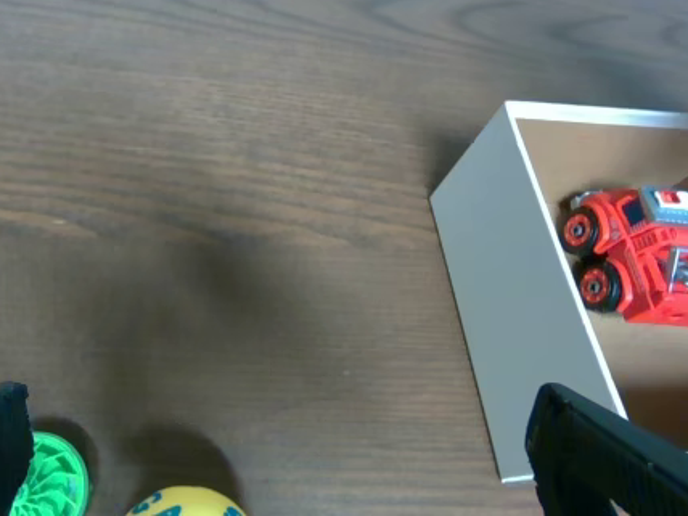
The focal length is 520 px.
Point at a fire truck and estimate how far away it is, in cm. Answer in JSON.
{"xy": [634, 229], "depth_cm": 32.2}
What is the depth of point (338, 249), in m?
0.34
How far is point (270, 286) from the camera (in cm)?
32.0
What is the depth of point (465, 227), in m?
0.33
